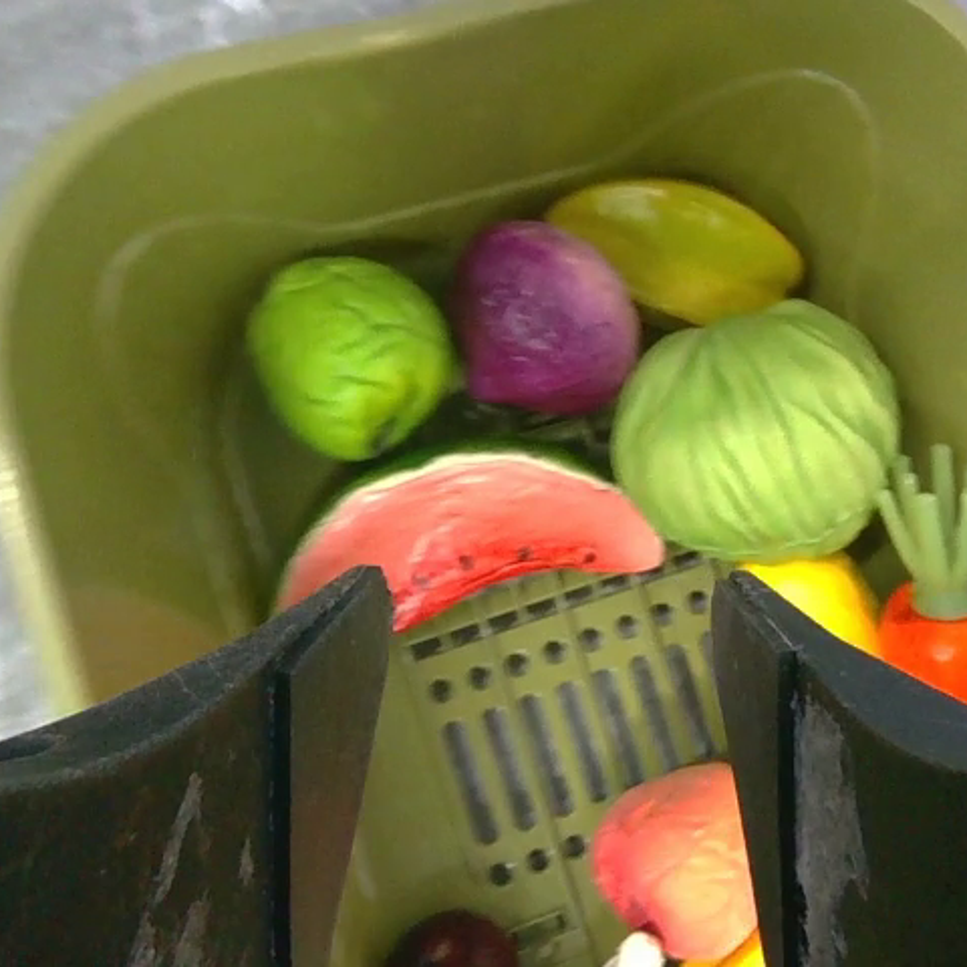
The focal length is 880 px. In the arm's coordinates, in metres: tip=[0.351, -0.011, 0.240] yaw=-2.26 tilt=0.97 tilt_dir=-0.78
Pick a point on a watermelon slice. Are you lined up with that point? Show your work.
Watermelon slice: at (468, 528)
Spot straight below the gripper: (505, 572)
Error right in the image ≈ -0.014 m
Error up in the image ≈ 0.016 m
Image right, in the arm's axes = (cos(yaw), sin(yaw)) = (cos(-2.26), sin(-2.26)) = (-0.636, -0.772)
Image up, in the arm's axes = (-sin(yaw), cos(yaw)) = (0.772, -0.636)
Move = error right × image right + error up × image up = -0.014 × (-0.636, -0.772) + 0.016 × (0.772, -0.636) = (0.021, 0.001) m
Goal = tip + move = (0.351, -0.011) + (0.021, 0.001) = (0.372, -0.010) m
Distance to move = √(0.021² + 0.001²) = 0.021 m
Lined up (within 0.02 m)? 0.021 ≥ 0.02, so no
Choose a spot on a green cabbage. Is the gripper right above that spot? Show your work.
Green cabbage: at (754, 428)
Spot straight below the gripper: (505, 572)
Error right in the image ≈ 0.073 m
Error up in the image ≈ 0.045 m
Image right, in the arm's axes = (cos(yaw), sin(yaw)) = (cos(-2.26), sin(-2.26)) = (-0.636, -0.772)
Image up, in the arm's axes = (-sin(yaw), cos(yaw)) = (0.772, -0.636)
Move = error right × image right + error up × image up = 0.073 × (-0.636, -0.772) + 0.045 × (0.772, -0.636) = (-0.012, -0.085) m
Goal = tip + move = (0.351, -0.011) + (-0.012, -0.085) = (0.339, -0.096) m
Distance to move = √((-0.012)² + (-0.085)²) = 0.086 m
Lined up (within 0.02 m)? 0.086 ≥ 0.02, so no
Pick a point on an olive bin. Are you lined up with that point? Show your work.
Olive bin: at (15, 504)
Spot straight below the gripper: (505, 572)
Error right in the image ≈ -0.113 m
Error up in the image ≈ 0.017 m
Image right, in the arm's axes = (cos(yaw), sin(yaw)) = (cos(-2.26), sin(-2.26)) = (-0.636, -0.772)
Image up, in the arm's axes = (-sin(yaw), cos(yaw)) = (0.772, -0.636)
Move = error right × image right + error up × image up = -0.113 × (-0.636, -0.772) + 0.017 × (0.772, -0.636) = (0.085, 0.076) m
Goal = tip + move = (0.351, -0.011) + (0.085, 0.076) = (0.436, 0.065) m
Distance to move = √(0.085² + 0.076²) = 0.114 m
Lined up (within 0.02 m)? 0.114 ≥ 0.02, so no
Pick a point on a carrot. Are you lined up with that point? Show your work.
Carrot: at (945, 625)
Spot straight below the gripper: (505, 572)
Error right in the image ≈ 0.143 m
Error up in the image ≈ -0.018 m
Image right, in the arm's axes = (cos(yaw), sin(yaw)) = (cos(-2.26), sin(-2.26)) = (-0.636, -0.772)
Image up, in the arm's axes = (-sin(yaw), cos(yaw)) = (0.772, -0.636)
Move = error right × image right + error up × image up = 0.143 × (-0.636, -0.772) + (-0.018) × (0.772, -0.636) = (-0.105, -0.099) m
Goal = tip + move = (0.351, -0.011) + (-0.105, -0.099) = (0.246, -0.110) m
Distance to move = √((-0.105)² + (-0.099)²) = 0.144 m
Lined up (within 0.02 m)? 0.144 ≥ 0.02, so no
